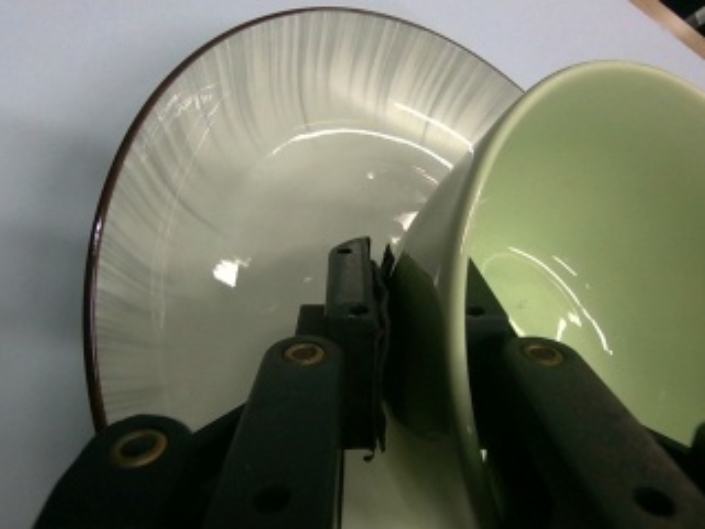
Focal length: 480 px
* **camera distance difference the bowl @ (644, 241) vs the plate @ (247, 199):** 0.042 meters
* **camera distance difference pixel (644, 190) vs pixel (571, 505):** 0.108 meters
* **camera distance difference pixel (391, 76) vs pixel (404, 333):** 0.067 meters
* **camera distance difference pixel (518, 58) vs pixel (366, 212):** 0.092 meters
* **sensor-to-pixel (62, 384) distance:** 0.100 meters
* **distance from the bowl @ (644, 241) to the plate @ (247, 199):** 0.137 meters
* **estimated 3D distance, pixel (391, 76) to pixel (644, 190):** 0.093 meters
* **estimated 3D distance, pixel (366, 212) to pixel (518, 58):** 0.151 meters
